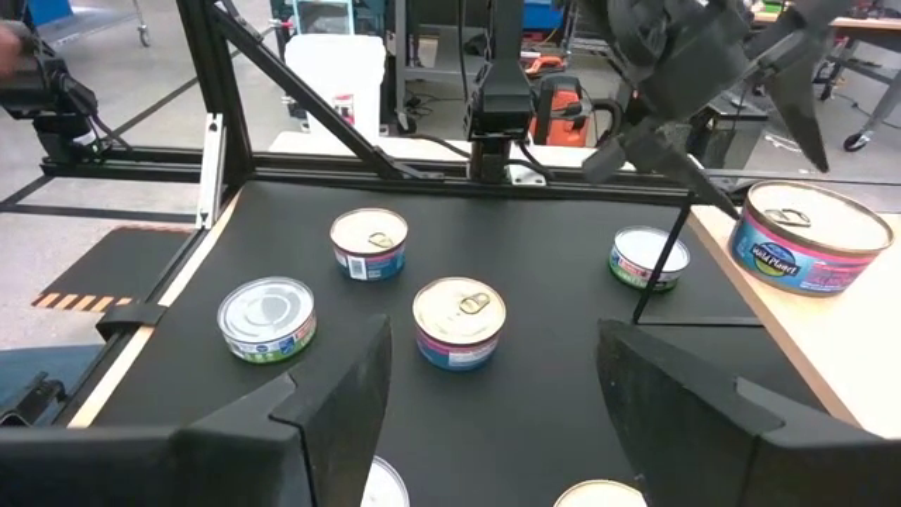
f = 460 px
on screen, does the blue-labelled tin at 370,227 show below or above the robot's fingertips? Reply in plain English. The blue-labelled tin at 370,227 appears above the robot's fingertips in the shot.
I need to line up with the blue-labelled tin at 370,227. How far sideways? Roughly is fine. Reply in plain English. The lateral move that lines the hand up with the blue-labelled tin at 370,227 is 10 cm left.
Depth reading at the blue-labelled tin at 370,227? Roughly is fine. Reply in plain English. The camera sees the blue-labelled tin at 370,227 at a depth of 52 cm.
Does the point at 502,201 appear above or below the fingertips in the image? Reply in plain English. The point at 502,201 appears above the fingertips in the image.
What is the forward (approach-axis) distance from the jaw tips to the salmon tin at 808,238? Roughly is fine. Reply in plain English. Along the gripper's pointing direction, the salmon tin at 808,238 lies ahead of the fingertips by 18 cm.
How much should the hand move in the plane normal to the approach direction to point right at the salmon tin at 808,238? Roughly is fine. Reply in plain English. The in-plane displacement from the gripper axis to the salmon tin at 808,238 amounts to 22 cm right and 4 cm down.
